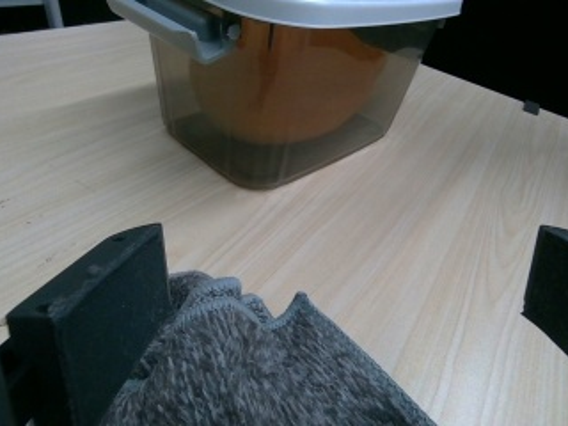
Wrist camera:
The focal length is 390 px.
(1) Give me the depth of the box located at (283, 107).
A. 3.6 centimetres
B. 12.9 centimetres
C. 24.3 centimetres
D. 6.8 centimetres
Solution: C
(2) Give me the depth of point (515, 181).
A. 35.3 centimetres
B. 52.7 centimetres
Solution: A
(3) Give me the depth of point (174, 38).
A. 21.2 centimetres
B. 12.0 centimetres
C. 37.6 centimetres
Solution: A
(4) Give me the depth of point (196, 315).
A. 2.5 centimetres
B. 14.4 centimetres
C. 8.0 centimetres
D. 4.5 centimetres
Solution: B
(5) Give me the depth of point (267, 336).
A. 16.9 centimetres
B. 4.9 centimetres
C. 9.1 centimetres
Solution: A
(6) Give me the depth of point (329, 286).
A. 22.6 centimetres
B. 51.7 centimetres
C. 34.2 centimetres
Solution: A
